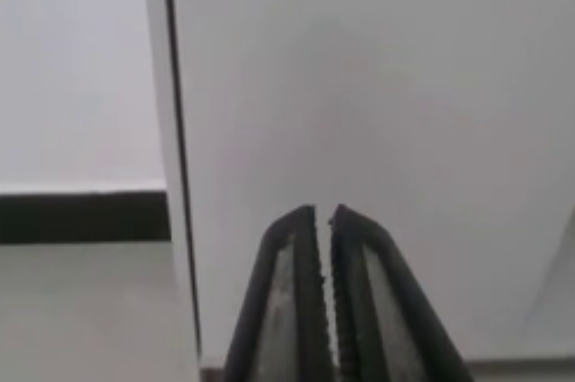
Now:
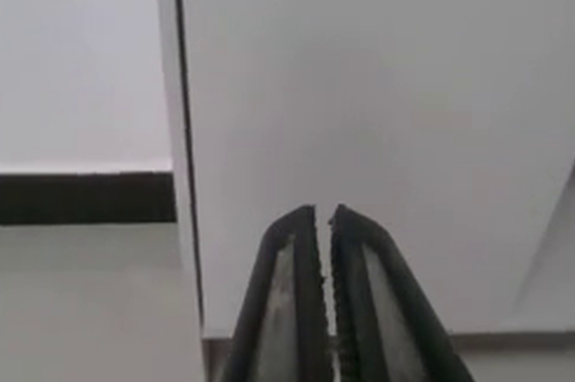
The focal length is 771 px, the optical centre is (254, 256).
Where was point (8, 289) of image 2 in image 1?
[1, 312]
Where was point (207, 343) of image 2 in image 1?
[204, 371]
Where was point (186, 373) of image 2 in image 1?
out of view
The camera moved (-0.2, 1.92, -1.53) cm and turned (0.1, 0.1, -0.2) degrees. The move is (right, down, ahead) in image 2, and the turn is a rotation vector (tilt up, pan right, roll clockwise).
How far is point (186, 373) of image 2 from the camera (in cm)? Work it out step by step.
In image 1: out of view, so can't triangulate
Depth by eye ~ 61.8 cm
